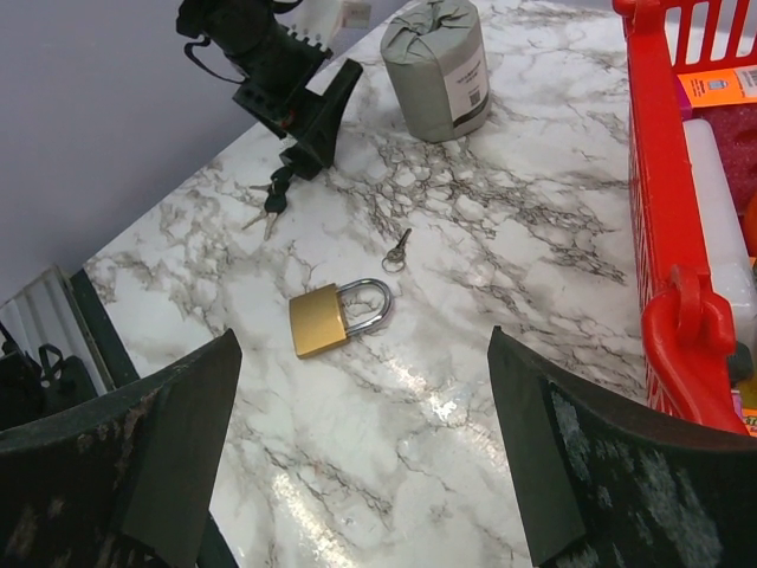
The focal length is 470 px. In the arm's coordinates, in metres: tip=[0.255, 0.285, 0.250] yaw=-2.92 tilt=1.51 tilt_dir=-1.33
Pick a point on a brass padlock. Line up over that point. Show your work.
Brass padlock: pixel (316, 314)
Going straight down, the gripper lands at: (467, 501)
Offset right in the picture ≈ -0.121 m
Offset up in the picture ≈ 0.170 m
Picture right, in the arm's axes = (cos(yaw), sin(yaw)) = (cos(-2.92), sin(-2.92)) = (-0.976, -0.220)
Picture up, in the arm's axes = (-sin(yaw), cos(yaw)) = (0.220, -0.976)
Move = offset right × picture right + offset up × picture up = -0.121 × (-0.976, -0.220) + 0.170 × (0.220, -0.976) = (0.155, -0.139) m
Goal = tip + move = (0.255, 0.285) + (0.155, -0.139) = (0.410, 0.146) m
Distance to move = √(0.155² + (-0.139)²) = 0.208 m
Already lined up (within 0.02 m)? 0.208 ≥ 0.02, so no
